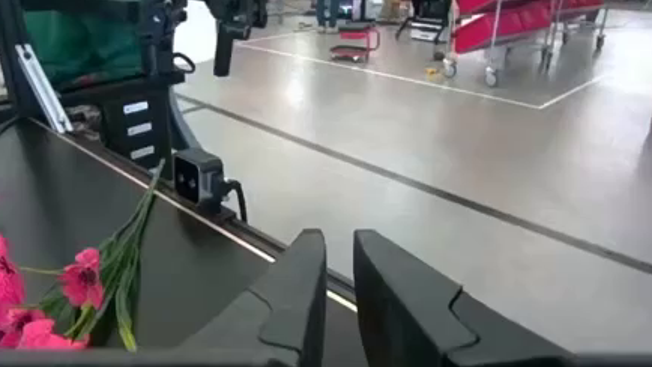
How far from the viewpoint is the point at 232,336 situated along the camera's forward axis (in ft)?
0.20

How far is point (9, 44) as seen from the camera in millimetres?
665

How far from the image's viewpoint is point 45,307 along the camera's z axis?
0.33 metres

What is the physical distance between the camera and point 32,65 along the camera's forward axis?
0.68m

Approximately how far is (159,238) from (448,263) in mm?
1373

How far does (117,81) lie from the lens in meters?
0.83

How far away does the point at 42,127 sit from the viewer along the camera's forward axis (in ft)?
2.17

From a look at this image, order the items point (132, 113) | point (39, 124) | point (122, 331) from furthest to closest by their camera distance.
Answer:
point (132, 113), point (39, 124), point (122, 331)

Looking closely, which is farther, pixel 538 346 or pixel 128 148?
pixel 128 148

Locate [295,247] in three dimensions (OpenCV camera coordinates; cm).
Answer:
(-0.6, 1.2, 9.2)

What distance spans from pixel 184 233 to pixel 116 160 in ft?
0.66

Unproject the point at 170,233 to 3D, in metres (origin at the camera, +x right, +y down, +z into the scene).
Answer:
(-0.139, 0.045, 0.427)

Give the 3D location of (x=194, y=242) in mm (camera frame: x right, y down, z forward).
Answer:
(-114, 51, 416)

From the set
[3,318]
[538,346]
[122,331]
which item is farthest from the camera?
[122,331]

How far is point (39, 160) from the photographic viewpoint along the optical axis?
561mm

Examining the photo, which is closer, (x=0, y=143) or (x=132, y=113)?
(x=0, y=143)

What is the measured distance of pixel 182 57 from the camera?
0.92 metres

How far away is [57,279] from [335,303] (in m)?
0.21

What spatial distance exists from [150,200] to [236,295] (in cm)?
17.7

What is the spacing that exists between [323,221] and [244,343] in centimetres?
180.8

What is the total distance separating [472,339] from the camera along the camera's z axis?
0.06 meters

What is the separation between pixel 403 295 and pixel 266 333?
0.076ft

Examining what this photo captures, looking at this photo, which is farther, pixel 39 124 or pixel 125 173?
pixel 39 124
